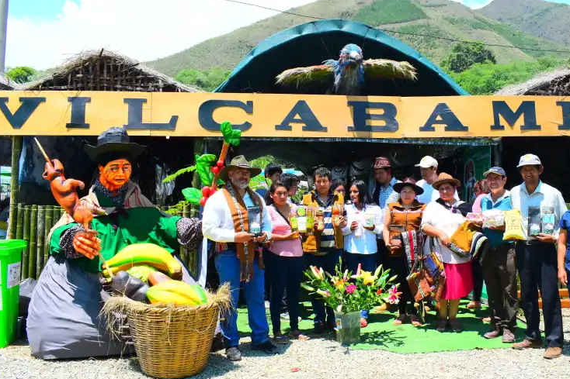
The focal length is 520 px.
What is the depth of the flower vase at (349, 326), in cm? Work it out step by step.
Edges: (347, 312), (347, 345)
Real size: about 31.7 cm
Size in pixels = 345 - 312 = 33 px
Depth = focal length * real size / size in pixels = 520 * 31.7 / 33 = 499.5 cm
